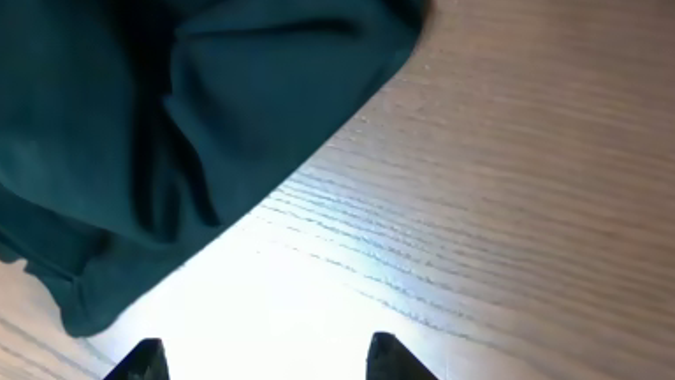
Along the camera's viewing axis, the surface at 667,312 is 254 millimeters out.
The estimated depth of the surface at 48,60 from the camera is 220 millimeters.
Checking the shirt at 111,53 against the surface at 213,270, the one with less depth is the shirt at 111,53.
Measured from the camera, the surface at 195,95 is 243 millimeters away.
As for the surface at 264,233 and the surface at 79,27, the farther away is the surface at 264,233.
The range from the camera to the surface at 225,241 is 283 millimeters.
